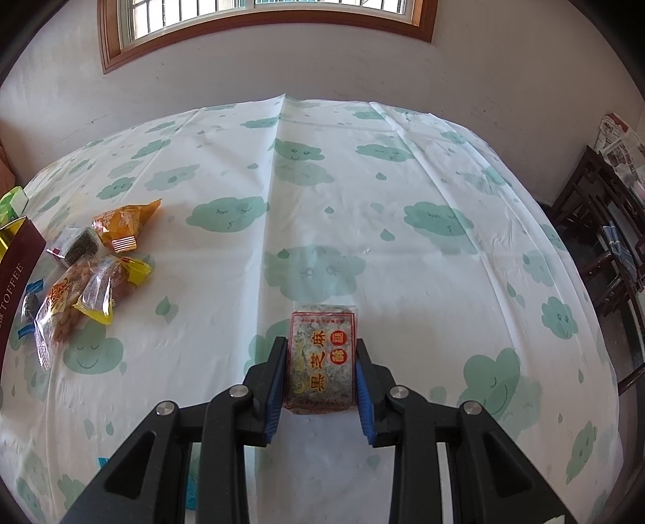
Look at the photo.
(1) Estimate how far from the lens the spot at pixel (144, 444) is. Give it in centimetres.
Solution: 4.8 cm from the camera.
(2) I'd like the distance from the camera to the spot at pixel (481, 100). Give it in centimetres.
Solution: 79.4 cm, roughly.
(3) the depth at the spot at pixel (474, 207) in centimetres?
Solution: 21.7 cm.
